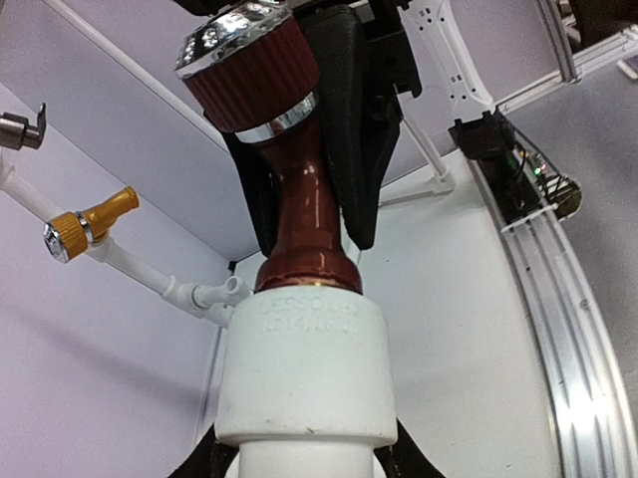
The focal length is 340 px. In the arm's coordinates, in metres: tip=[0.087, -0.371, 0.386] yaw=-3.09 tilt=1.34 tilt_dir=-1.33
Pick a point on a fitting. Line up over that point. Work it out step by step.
Fitting: at (304, 369)
Where the gripper would land: (508, 461)
Offset right in the image ≈ 0.029 m (as if seen from straight overhead; perspective puts the point's pixel left of the landing spot)
Offset up in the image ≈ -0.009 m (as if seen from straight overhead; perspective puts the point's pixel above the landing spot)
Image right, in the arm's axes = (cos(yaw), sin(yaw)) = (cos(-3.09), sin(-3.09)) = (-0.999, -0.052)
Image up, in the arm's axes = (-sin(yaw), cos(yaw)) = (0.052, -0.999)
Move = offset right * image right + offset up * image up = 0.029 * (-0.999, -0.052) + (-0.009) * (0.052, -0.999) = (-0.029, 0.007) m
New position = tip + move = (0.087, -0.371) + (-0.029, 0.007) = (0.058, -0.364) m
Length of the move = sqrt((-0.029)^2 + 0.007^2) = 0.030 m
Lined up already (within 0.02 m)? 0.030 >= 0.02, so no
